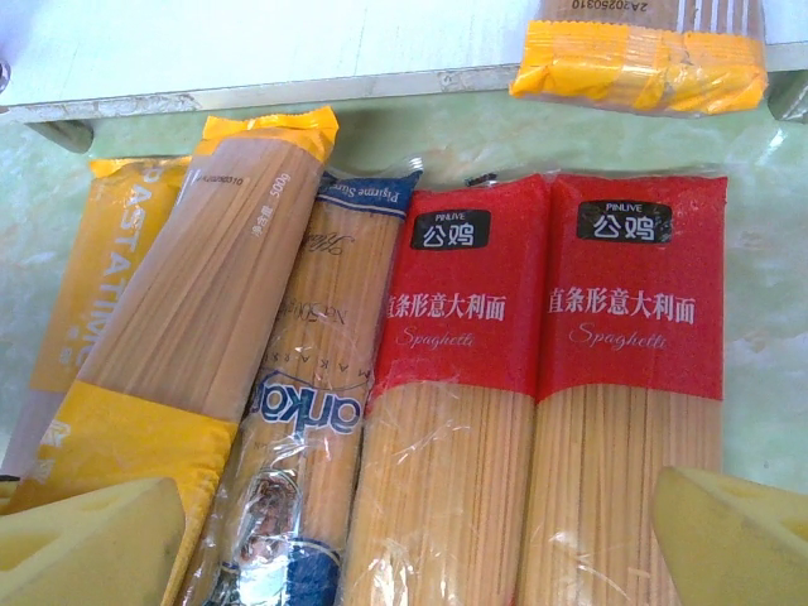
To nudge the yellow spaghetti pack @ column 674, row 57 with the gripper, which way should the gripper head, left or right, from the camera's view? right
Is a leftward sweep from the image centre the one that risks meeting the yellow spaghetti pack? no
